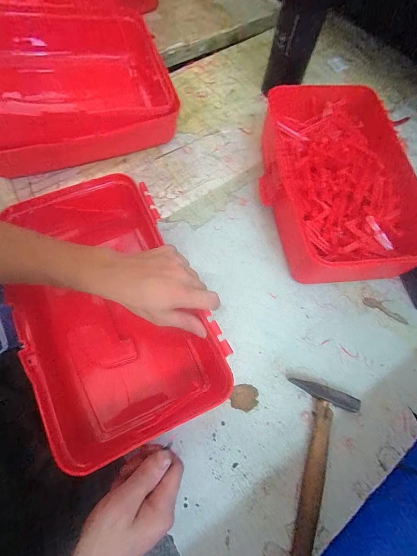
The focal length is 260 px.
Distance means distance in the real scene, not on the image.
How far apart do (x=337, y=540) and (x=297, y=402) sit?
0.15 metres

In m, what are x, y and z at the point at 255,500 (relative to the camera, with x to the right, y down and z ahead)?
(0.056, 0.271, 0.289)

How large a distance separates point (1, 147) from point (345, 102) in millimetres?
580

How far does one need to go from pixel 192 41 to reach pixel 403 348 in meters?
0.77

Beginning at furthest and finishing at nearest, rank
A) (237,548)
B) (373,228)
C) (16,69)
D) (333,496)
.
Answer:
1. (16,69)
2. (373,228)
3. (333,496)
4. (237,548)

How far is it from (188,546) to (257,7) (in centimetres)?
108.2

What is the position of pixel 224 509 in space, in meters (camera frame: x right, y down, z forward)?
(0.019, 0.277, 0.281)

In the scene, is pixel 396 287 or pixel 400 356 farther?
pixel 396 287

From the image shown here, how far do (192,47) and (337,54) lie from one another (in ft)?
1.13

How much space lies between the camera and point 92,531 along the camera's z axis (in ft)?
0.63

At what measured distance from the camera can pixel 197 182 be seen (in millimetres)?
496

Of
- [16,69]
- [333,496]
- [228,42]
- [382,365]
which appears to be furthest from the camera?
[228,42]

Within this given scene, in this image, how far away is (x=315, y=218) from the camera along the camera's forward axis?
0.44 m

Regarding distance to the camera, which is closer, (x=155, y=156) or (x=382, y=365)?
(x=382, y=365)

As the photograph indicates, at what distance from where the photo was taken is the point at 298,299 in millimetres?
410

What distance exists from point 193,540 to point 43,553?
177 mm

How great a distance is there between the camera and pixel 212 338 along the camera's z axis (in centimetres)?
29.2

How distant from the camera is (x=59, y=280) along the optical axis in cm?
26.4

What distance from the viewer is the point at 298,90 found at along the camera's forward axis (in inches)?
19.56

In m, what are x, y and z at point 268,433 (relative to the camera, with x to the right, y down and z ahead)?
(0.078, 0.205, 0.322)

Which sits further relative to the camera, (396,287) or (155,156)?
(155,156)

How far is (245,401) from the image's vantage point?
0.34m

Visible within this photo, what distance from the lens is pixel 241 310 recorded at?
394mm
